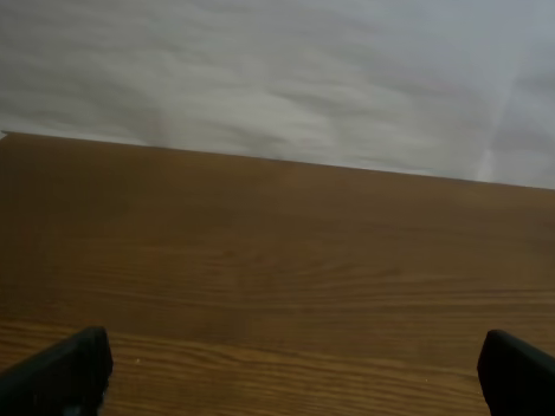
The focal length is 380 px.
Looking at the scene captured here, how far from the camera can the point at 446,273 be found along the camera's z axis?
40.1 centimetres

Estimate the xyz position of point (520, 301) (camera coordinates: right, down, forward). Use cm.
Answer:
(24.1, 9.4, 37.0)

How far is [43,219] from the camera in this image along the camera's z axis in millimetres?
447

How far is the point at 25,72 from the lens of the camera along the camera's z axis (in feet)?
2.02

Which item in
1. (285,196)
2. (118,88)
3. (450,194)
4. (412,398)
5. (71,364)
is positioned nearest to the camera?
(71,364)

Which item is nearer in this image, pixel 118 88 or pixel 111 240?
pixel 111 240

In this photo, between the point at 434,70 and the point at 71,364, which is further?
the point at 434,70

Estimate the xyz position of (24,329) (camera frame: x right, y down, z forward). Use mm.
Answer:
(-204, 98, 312)

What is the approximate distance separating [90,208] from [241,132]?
261 millimetres

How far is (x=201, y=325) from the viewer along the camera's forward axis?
1.062 feet

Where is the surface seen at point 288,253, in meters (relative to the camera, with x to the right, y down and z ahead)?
(0.012, 0.049, 0.417)

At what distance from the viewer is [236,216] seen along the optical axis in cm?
47.4

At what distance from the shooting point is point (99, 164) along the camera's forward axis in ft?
1.90

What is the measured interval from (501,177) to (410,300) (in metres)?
0.37

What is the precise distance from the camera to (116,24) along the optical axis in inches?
22.21

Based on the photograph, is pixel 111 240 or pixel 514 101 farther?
pixel 514 101

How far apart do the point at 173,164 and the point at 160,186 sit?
7.2 centimetres

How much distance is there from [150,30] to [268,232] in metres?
0.35

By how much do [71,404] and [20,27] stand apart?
2.210 ft

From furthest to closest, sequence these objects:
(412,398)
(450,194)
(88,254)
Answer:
(450,194), (88,254), (412,398)

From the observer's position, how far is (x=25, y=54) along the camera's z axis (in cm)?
60.1

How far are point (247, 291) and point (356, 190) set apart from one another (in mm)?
264

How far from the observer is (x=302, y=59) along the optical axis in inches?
22.09
